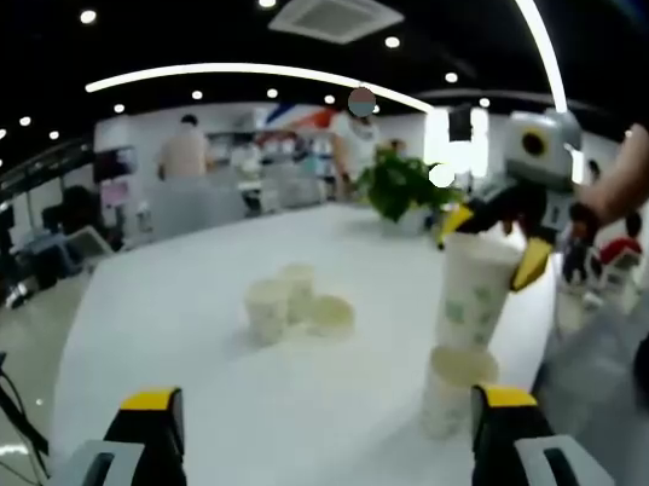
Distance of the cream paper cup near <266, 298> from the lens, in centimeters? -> approximately 35.6 centimeters
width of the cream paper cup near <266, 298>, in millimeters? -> approximately 58 millimeters
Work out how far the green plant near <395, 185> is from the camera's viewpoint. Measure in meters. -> approximately 0.761 meters
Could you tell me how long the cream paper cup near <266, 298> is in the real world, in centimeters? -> approximately 10.1 centimeters
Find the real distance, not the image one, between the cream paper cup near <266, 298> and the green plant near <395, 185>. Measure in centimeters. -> approximately 60.9 centimeters
